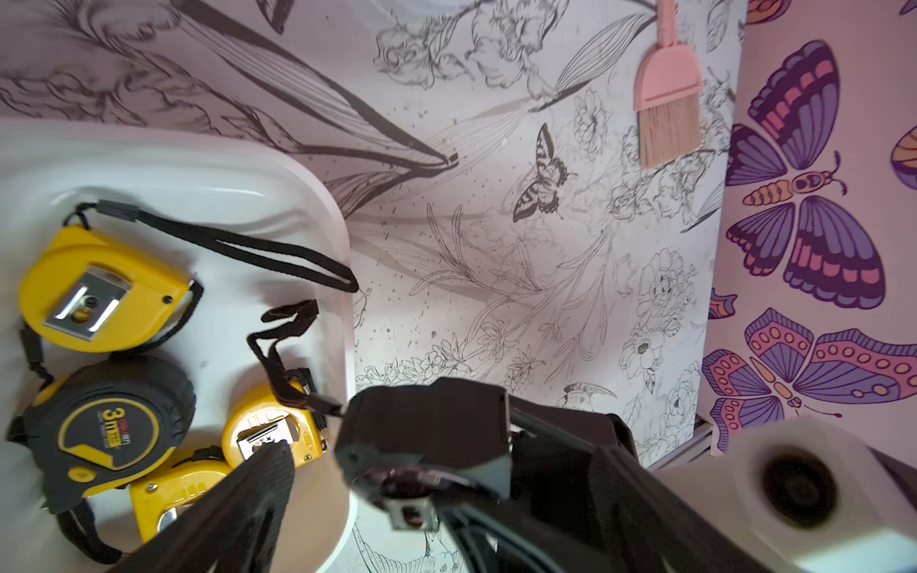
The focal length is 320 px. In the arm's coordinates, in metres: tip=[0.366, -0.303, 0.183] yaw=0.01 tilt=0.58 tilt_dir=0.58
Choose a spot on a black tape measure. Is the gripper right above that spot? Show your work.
Black tape measure: at (106, 422)
Spot straight below the gripper: (430, 439)
Gap right in the image ≈ -0.122 m
Gap up in the image ≈ -0.027 m (measured parallel to the ground, though from here the point appears above the landing spot)
Image right, in the arm's axes = (cos(yaw), sin(yaw)) = (cos(0.01), sin(0.01)) = (1.000, 0.010)
Image up, in the arm's axes = (-sin(yaw), cos(yaw)) = (-0.010, 1.000)
Move = gap right · image right + gap up · image up = -0.122 · (1.000, 0.010) + (-0.027) · (-0.010, 1.000) = (-0.122, -0.028) m
New position = tip + move = (0.366, -0.303) + (-0.122, -0.028) = (0.244, -0.331) m
Length of the move = √((-0.122)² + (-0.028)²) = 0.125 m
Lined up (within 0.02 m)? 0.125 ≥ 0.02, so no
